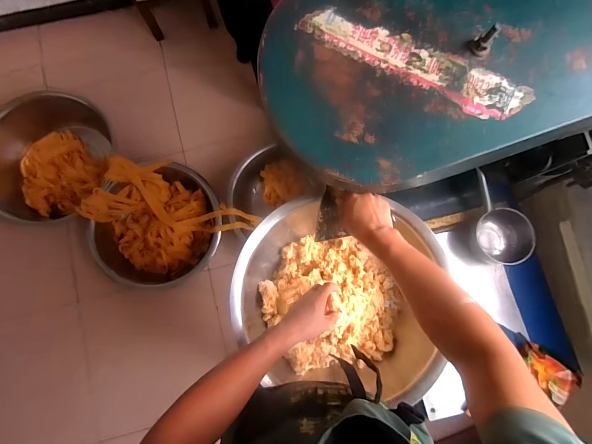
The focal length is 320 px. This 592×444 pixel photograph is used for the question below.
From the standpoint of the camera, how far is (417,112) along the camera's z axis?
1.318ft

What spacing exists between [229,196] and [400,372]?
928 mm

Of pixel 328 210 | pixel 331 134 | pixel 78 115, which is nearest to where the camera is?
pixel 331 134

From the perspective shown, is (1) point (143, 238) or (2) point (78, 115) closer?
(1) point (143, 238)

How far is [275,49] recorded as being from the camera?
1.302ft

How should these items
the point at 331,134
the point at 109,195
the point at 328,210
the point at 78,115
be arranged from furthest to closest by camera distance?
the point at 78,115, the point at 109,195, the point at 328,210, the point at 331,134

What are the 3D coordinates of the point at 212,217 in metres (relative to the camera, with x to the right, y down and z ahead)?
(-0.358, -0.019, 1.387)

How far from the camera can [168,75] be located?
1606mm

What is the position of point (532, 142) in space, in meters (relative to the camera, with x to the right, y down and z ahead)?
(0.300, -0.102, 0.412)

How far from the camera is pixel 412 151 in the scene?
39.9cm

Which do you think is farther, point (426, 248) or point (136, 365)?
point (136, 365)

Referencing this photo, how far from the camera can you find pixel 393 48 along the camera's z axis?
1.345 ft

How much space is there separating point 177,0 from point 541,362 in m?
1.940

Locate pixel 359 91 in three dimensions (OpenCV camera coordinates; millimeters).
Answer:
(78, -161, 399)

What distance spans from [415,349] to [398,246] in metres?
0.378

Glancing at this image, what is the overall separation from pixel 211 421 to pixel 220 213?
1.003 metres

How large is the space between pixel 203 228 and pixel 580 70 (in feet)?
4.241

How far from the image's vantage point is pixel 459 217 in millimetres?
1010

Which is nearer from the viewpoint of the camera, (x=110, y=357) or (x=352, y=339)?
(x=352, y=339)

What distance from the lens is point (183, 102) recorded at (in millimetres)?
1609

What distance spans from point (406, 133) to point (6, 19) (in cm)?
210.6

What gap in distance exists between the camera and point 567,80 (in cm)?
41.0

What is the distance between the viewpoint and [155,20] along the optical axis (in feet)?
5.055
